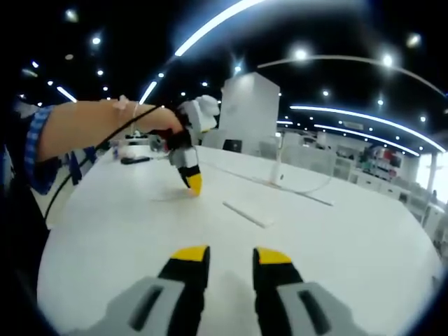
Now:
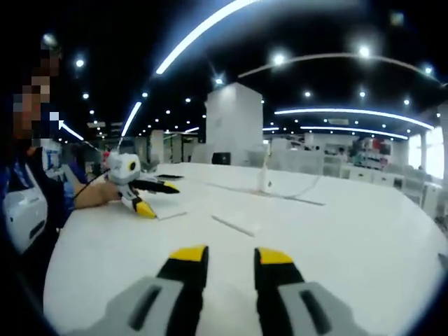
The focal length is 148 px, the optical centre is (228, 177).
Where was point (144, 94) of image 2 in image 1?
[160, 75]
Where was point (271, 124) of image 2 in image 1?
[286, 117]
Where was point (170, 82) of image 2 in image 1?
[188, 65]
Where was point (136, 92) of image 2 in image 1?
[153, 72]
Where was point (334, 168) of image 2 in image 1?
[343, 171]
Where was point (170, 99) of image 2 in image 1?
[186, 82]
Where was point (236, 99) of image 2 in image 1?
[253, 88]
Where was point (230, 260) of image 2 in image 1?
[241, 250]
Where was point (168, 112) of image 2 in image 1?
[183, 94]
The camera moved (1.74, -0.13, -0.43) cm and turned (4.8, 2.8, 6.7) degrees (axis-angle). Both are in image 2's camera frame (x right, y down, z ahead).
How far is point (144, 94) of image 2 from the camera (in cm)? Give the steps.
Match in image 1: (160, 75)
Lens distortion: too large to triangulate
Depth ~ 308.9 cm
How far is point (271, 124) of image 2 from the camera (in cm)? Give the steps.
Match in image 1: (286, 117)
Lens distortion: too large to triangulate
Depth ~ 541.7 cm
